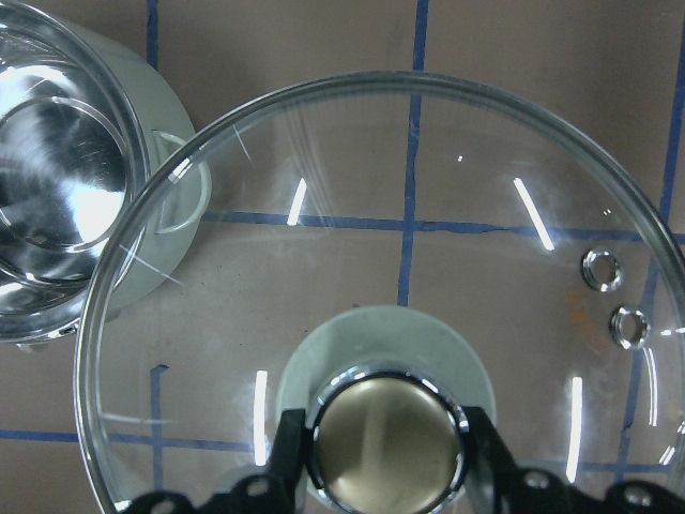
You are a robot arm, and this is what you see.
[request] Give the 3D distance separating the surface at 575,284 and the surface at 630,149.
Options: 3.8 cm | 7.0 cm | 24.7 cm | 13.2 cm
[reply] 13.2 cm
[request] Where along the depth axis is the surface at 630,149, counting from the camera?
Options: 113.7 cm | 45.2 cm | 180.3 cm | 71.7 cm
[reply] 45.2 cm
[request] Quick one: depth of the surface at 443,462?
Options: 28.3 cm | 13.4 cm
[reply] 13.4 cm
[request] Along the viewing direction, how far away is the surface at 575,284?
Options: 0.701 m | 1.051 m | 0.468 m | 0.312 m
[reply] 0.468 m
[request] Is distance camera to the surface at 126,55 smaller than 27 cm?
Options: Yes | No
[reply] No
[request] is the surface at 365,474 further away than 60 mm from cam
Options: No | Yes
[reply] Yes
